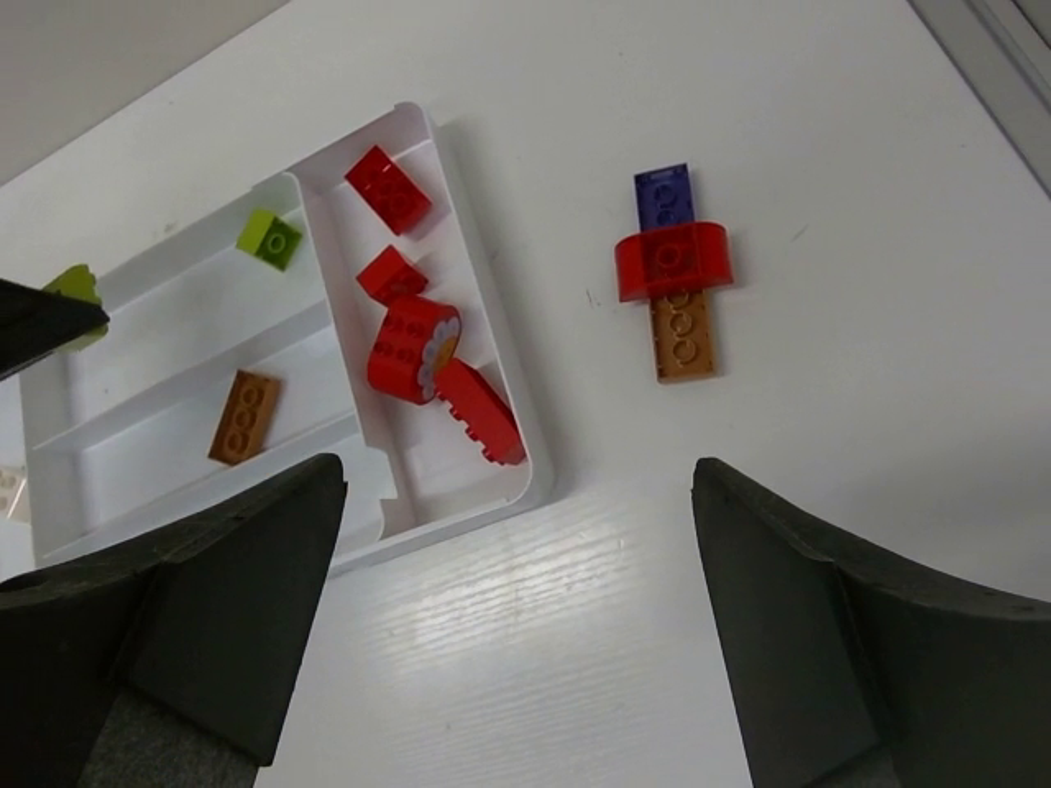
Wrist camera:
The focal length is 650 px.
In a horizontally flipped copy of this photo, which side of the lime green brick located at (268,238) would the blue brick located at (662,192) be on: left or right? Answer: Left
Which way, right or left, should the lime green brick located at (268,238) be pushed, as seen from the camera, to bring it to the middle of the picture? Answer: Right
